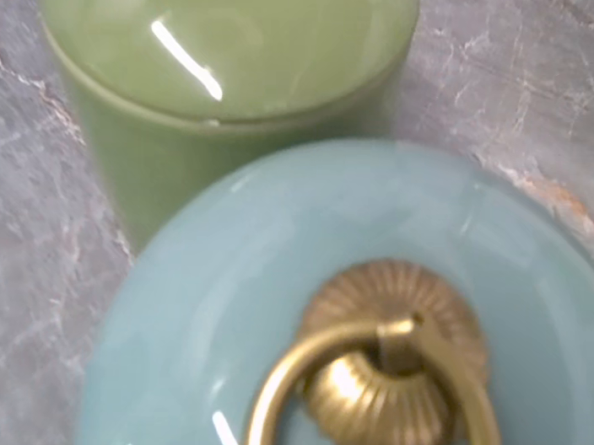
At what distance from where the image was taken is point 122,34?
101mm

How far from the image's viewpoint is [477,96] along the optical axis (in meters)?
0.206

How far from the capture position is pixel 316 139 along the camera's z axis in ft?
0.339

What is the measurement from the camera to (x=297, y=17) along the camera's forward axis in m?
0.101

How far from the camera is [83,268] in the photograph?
0.167 m

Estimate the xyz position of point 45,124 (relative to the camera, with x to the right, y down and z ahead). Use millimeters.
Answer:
(-78, -30, 192)

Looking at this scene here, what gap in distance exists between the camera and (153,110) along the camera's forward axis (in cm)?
10.1

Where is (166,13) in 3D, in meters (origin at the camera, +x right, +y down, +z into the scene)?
(-0.022, -0.034, 0.100)

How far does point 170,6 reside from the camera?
100 mm

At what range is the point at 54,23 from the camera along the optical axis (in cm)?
10.7

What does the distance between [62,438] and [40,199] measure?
0.066 meters

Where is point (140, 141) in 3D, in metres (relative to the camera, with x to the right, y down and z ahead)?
(-0.027, -0.014, 0.107)

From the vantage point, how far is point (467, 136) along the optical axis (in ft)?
0.644
